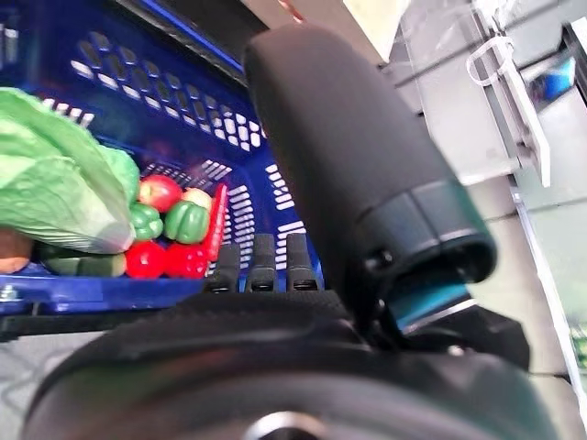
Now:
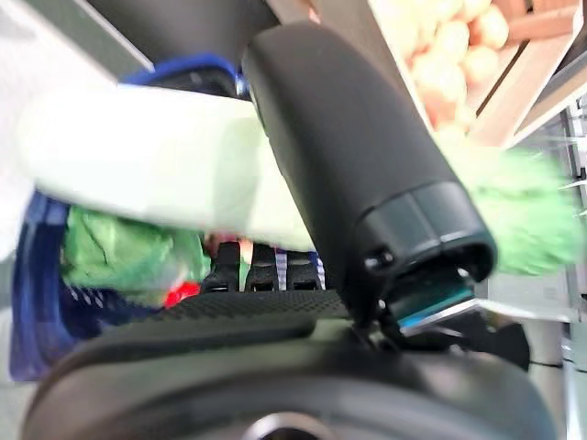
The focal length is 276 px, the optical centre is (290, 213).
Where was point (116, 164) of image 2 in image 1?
out of view
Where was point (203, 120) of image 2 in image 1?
out of view
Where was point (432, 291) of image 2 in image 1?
on the gripper
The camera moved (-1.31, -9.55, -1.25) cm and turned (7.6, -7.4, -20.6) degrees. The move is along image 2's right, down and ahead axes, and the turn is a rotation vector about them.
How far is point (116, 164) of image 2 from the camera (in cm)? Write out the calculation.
Match in image 1: out of view, so can't triangulate
Depth ~ 16.7 cm
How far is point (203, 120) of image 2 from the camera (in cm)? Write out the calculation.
Match in image 1: out of view, so can't triangulate
Depth ~ 16.0 cm
